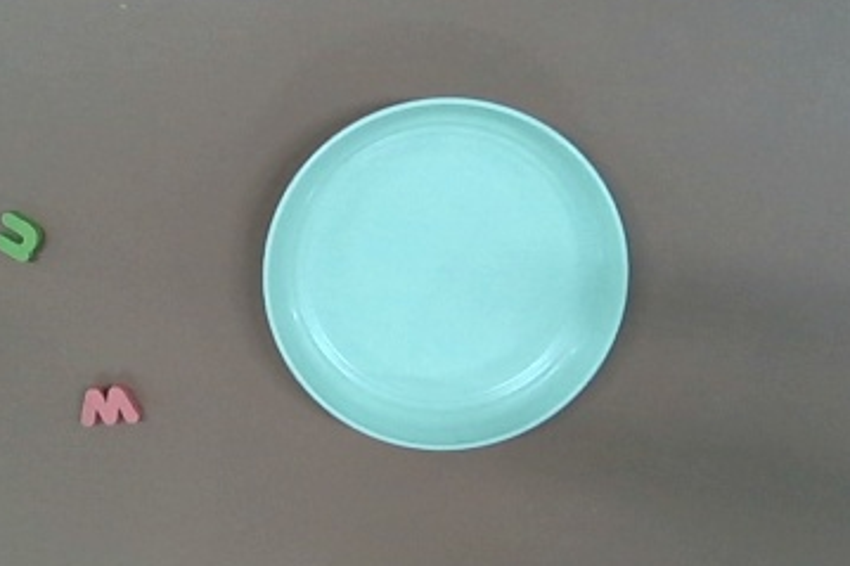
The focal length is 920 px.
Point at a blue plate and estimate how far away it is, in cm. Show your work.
Location: (443, 259)
Edge pixels: (263, 273), (626, 273)
Apparent span = 626 - 263 = 363 px
Actual span ~ 19.7 cm
Distance = focal length * actual span / apparent span = 920 * 19.7 / 363 = 49.9 cm
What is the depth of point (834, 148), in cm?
49.1
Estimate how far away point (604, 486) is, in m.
0.557
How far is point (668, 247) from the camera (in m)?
0.512
